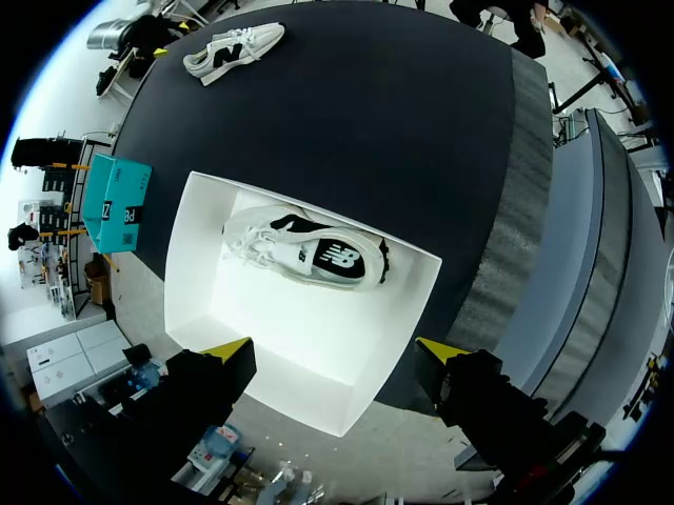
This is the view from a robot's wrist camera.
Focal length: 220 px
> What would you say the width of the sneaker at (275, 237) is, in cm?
around 8.7 centimeters
